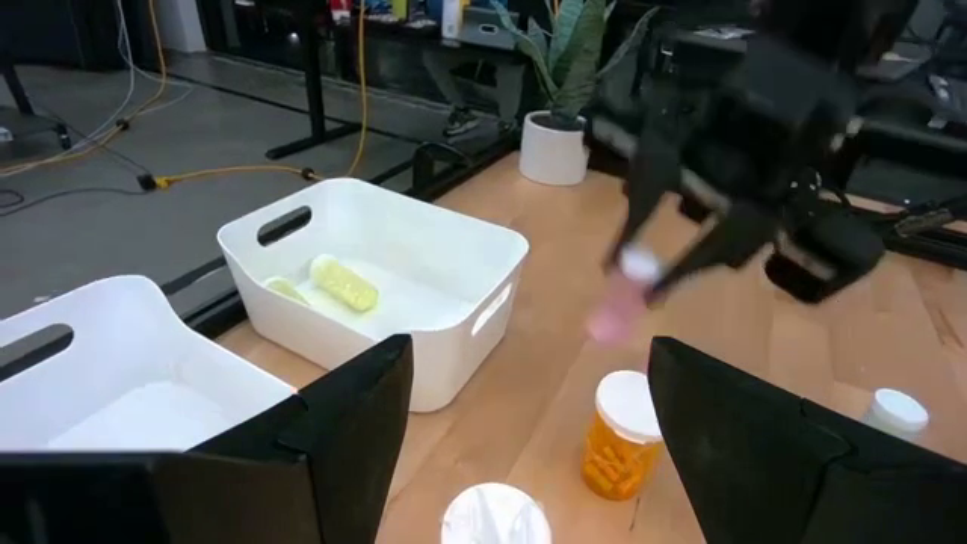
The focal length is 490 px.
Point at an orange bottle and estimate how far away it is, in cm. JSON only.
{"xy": [626, 445], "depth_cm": 25.4}
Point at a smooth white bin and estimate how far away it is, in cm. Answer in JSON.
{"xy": [441, 259], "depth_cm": 41.6}
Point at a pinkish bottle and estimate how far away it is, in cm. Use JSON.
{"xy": [636, 272], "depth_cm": 26.4}
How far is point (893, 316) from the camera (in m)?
0.471
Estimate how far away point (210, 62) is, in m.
4.058
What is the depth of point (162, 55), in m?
3.770
